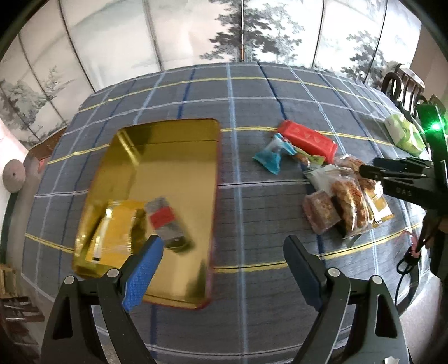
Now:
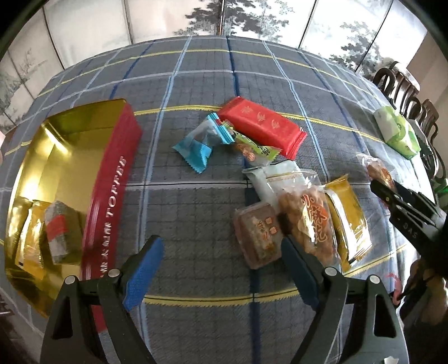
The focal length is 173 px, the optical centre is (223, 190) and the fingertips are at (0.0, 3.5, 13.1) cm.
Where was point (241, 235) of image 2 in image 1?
[310, 212]
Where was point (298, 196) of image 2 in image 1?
[343, 182]
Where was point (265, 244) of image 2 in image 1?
[327, 215]
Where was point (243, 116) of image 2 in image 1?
[295, 135]
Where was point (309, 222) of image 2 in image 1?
[351, 197]
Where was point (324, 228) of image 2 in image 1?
[360, 202]
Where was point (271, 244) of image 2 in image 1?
[330, 215]
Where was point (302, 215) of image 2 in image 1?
[347, 193]
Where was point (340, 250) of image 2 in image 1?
[369, 216]
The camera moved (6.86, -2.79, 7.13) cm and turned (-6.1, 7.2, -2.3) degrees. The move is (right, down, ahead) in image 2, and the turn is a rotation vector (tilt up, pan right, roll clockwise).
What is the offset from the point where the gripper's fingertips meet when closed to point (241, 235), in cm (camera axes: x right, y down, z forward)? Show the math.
Match in image 1: (310, 212)
Lens distortion: too large to triangulate
Depth by eye ~ 13.7 cm
Right of the camera = (x - centre x) * depth / focal length = (241 - 223) * 13.7 / 173 = 1.4 cm
Down from the camera = (y - centre y) * depth / focal length = (235 - 190) * 13.7 / 173 = 3.6 cm
Offset = (right, down, depth) - fingertips = (1.4, 3.6, 13.7) - (0.0, 3.5, 13.1) = (1.4, 0.1, 0.6) cm
Would closing now pinch that exact spot? maybe
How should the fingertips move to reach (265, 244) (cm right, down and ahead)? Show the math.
Match in image 1: (327, 215)
Lens distortion: noticeable, but triangulation still works here
With the camera's turn undone = (327, 215) rotated by (6.1, -7.2, 2.3) degrees = (298, 199)
Shift in y = 199 - 244 = -45 px
Pixels from centre = 199 - 190 = 9 px
Depth = (focal length * move down - pixels from centre * move ahead) / shift = (173 * (-2.79) - 9 * 7.13) / (-45) = (-482.67 - 64.17) / (-45) = -546.84 / (-45) = 12.2 cm
Right of the camera ~ 3.2 cm
Down from the camera ~ 4.1 cm
Offset = (right, down, depth) - fingertips = (3.2, 4.1, 12.2) - (0.0, 3.5, 13.1) = (3.2, 0.6, -0.9) cm
Would closing now pinch that exact spot? maybe
